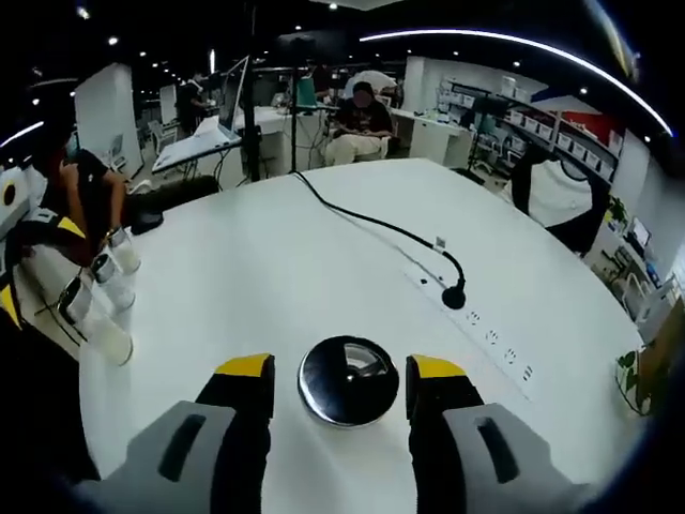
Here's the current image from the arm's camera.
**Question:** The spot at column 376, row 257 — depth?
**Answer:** Approximately 36.2 cm

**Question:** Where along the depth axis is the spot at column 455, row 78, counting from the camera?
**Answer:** Approximately 352.5 cm

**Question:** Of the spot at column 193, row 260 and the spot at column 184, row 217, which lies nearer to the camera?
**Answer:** The spot at column 193, row 260

